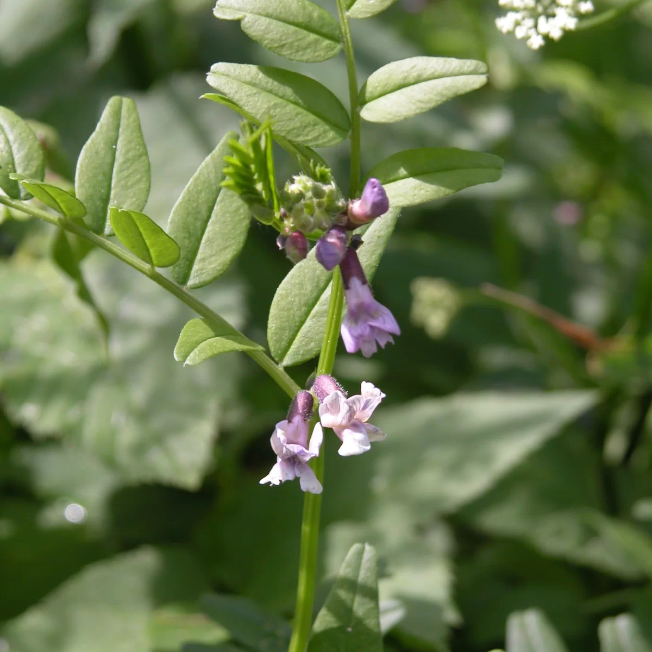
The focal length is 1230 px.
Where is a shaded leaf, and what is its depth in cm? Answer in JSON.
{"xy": [314, 299], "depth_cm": 18.3}
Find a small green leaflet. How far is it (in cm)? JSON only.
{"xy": [208, 223], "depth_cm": 18.2}
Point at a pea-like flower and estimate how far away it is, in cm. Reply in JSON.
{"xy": [363, 312], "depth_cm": 16.0}
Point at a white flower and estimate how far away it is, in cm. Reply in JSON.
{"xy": [352, 418], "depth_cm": 15.9}
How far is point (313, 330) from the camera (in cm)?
18.0
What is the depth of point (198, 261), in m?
0.182
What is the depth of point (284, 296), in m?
0.180
